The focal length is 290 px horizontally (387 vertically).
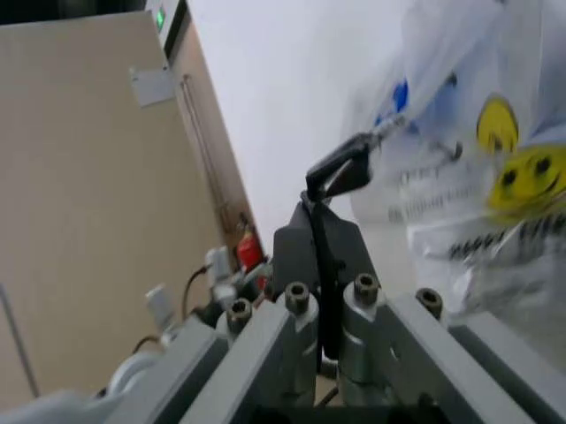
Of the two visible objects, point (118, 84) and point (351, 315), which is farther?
point (118, 84)

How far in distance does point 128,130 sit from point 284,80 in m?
1.580

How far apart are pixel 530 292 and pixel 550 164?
142mm

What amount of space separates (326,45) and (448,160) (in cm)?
33.2

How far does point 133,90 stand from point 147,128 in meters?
0.213

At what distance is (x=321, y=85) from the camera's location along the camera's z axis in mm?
686

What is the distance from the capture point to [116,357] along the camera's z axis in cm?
180.0

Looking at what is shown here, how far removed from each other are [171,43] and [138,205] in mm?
1938

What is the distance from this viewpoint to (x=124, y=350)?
5.970 feet

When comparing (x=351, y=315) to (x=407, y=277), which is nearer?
(x=351, y=315)

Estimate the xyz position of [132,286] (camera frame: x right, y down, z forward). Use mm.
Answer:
(-978, 364, 1875)

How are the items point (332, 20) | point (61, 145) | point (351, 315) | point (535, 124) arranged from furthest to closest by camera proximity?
point (61, 145) → point (332, 20) → point (535, 124) → point (351, 315)

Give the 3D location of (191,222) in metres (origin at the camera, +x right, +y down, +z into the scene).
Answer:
(-0.656, 0.051, 2.104)

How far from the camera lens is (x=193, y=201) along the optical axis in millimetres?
2123

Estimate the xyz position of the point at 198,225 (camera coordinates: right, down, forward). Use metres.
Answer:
(-0.610, 0.071, 2.129)

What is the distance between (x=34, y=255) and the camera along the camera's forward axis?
1.652m

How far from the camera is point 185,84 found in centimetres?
337.2

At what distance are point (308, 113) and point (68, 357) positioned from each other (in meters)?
1.849

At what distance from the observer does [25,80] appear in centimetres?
169.7

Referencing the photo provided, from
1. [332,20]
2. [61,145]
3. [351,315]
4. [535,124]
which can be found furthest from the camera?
[61,145]

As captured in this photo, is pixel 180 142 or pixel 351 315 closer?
pixel 351 315

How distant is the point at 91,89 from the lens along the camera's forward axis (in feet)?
6.074

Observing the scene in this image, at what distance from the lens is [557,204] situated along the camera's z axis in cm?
38.3
